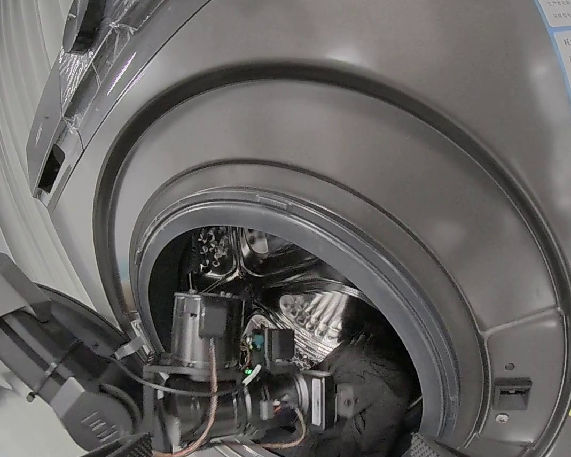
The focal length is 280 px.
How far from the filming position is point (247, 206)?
163 millimetres

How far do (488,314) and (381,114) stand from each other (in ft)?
0.356

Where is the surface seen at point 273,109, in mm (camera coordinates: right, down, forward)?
(-6, -62, 145)

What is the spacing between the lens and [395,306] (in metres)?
0.136

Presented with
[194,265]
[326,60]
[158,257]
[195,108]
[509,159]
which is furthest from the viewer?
[194,265]

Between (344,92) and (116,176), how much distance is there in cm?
20.5

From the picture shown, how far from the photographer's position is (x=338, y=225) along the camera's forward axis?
14.2 cm

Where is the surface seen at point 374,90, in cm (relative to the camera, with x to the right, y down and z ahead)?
(3.7, -6.0, 11.4)

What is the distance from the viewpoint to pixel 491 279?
0.113m

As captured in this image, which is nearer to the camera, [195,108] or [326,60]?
[326,60]

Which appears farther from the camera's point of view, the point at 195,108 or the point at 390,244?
the point at 195,108

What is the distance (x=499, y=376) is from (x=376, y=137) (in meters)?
0.144

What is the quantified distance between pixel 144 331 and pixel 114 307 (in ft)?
0.187

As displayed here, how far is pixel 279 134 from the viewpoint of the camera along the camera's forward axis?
5.85 inches

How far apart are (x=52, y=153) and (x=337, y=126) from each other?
0.306m

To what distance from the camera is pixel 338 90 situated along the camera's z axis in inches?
4.92

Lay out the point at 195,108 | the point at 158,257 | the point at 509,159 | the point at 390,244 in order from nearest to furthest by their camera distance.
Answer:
the point at 509,159 → the point at 390,244 → the point at 195,108 → the point at 158,257

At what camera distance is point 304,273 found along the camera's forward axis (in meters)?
0.512

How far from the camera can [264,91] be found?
0.143 m

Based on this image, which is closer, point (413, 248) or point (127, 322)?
point (413, 248)

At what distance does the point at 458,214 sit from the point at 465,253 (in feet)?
0.063

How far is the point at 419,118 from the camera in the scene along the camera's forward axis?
0.111 meters

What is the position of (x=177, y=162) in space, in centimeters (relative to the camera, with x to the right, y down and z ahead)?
(-7.5, -4.9, 19.0)
